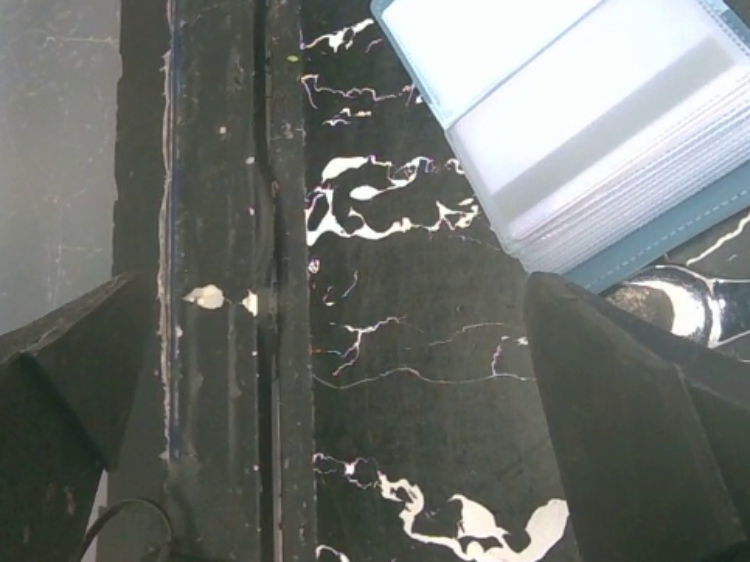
Does the part of the card holder at (626, 115) fall inside the right half of the frame? Yes
Does the part of the card holder at (626, 115) fall inside the right half of the frame? Yes
